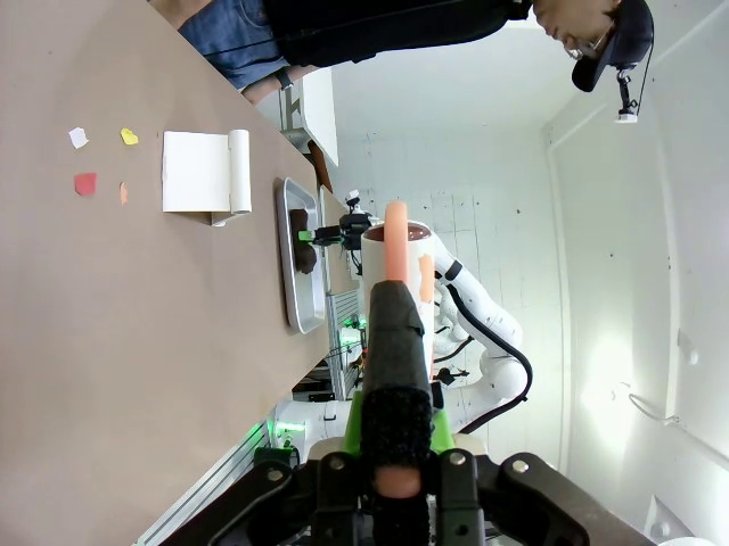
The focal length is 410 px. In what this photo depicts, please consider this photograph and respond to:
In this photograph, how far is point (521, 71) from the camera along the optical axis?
2848mm

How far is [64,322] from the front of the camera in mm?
280

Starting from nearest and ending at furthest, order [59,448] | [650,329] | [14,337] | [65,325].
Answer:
1. [14,337]
2. [59,448]
3. [65,325]
4. [650,329]

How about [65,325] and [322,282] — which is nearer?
[65,325]

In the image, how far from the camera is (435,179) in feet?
13.010

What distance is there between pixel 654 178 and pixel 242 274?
254.8 centimetres

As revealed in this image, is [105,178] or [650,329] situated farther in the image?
[650,329]

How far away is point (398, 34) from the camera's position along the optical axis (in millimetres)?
683

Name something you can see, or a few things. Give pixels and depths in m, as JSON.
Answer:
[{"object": "scraps", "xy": [85, 183], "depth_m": 0.313}, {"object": "table", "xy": [68, 342], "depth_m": 0.283}]

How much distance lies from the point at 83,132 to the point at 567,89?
11.973ft

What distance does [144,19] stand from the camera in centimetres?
38.0

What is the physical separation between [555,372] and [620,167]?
2.155 metres

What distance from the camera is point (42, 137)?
9.94 inches

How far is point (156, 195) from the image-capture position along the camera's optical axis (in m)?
0.434

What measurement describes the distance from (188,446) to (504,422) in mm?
3969

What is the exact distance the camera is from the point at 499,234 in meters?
3.866

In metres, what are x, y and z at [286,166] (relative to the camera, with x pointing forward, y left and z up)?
(0.981, 0.192, 0.277)

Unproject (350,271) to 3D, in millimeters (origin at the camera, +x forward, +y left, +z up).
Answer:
(2888, 101, 55)
